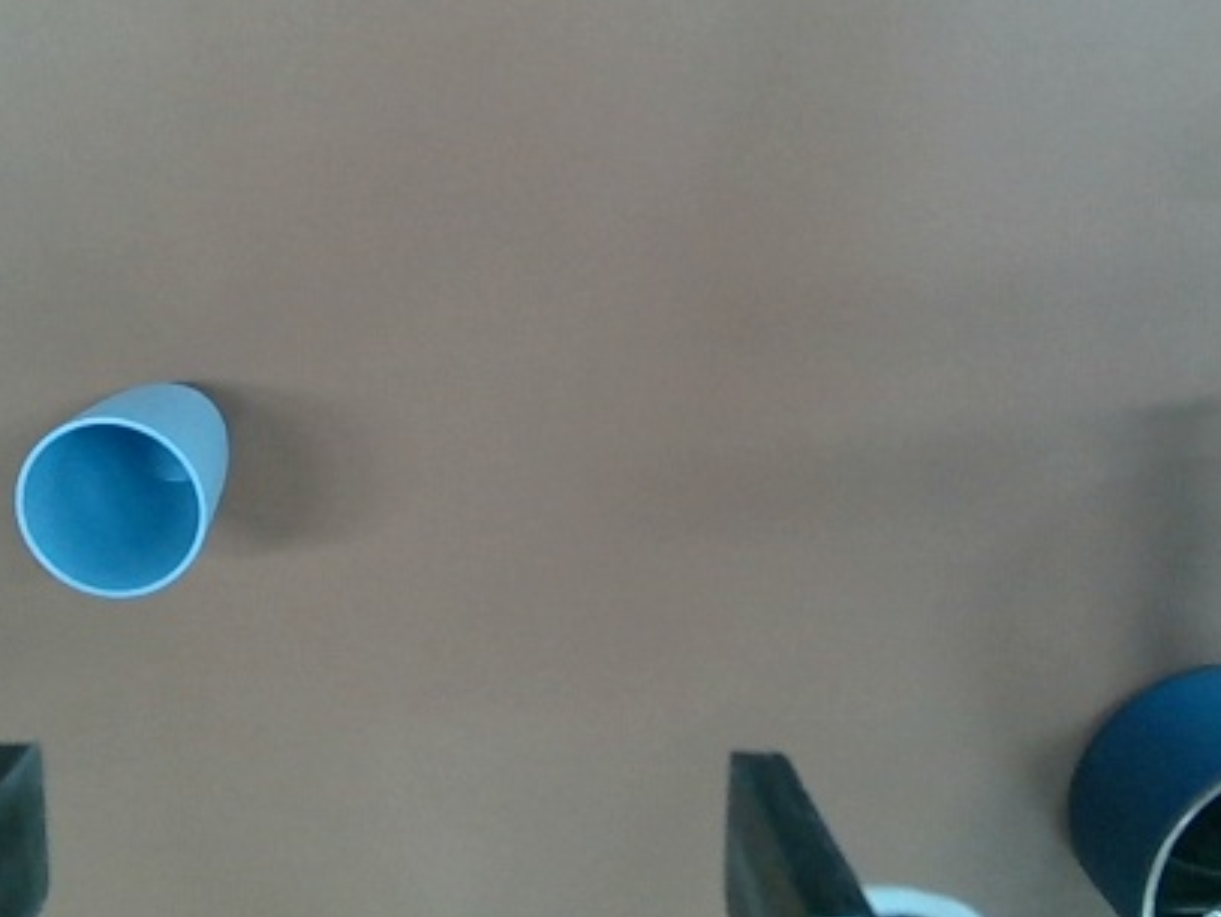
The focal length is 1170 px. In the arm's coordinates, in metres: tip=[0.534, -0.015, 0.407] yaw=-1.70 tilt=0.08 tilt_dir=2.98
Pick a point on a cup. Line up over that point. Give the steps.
Cup: at (115, 500)
Going straight down, the gripper lands at: (444, 314)
Offset right in the picture ≈ -0.153 m
Offset up in the picture ≈ -0.078 m
Picture right, in the arm's axes = (cos(yaw), sin(yaw)) = (cos(-1.70), sin(-1.70)) = (-0.129, -0.992)
Picture up, in the arm's axes = (-sin(yaw), cos(yaw)) = (0.992, -0.129)
Move = offset right × picture right + offset up × picture up = -0.153 × (-0.129, -0.992) + (-0.078) × (0.992, -0.129) = (-0.058, 0.162) m
Goal = tip + move = (0.534, -0.015) + (-0.058, 0.162) = (0.476, 0.147) m
Distance to move = √((-0.058)² + 0.162²) = 0.172 m
Lined up before moving (within 0.02 m)? 0.172 ≥ 0.02, so no
